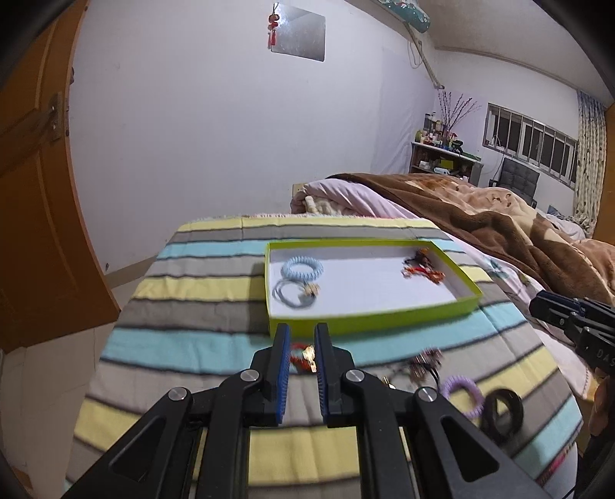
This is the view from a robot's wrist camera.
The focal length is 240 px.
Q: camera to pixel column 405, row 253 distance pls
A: 37.6 cm
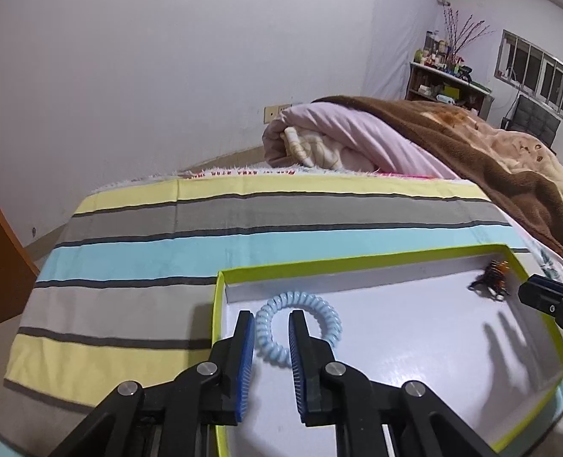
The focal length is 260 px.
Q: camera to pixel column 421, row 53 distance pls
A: 168.8 cm
